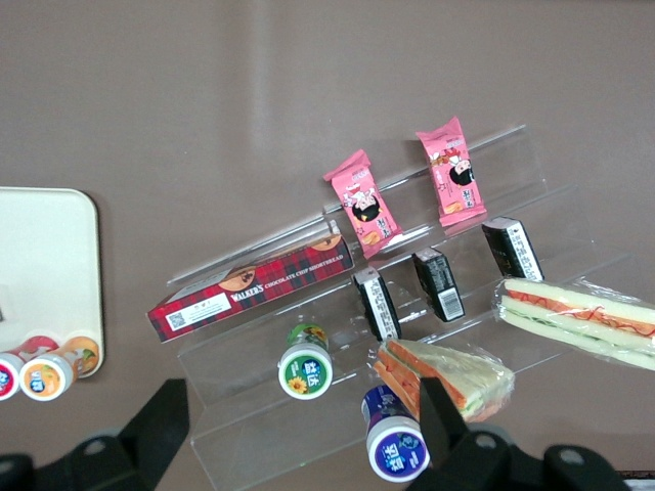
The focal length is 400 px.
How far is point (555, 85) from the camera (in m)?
0.53
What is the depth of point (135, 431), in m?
0.11
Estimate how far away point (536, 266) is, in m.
0.42
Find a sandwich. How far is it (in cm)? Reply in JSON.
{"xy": [615, 327], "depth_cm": 34.3}
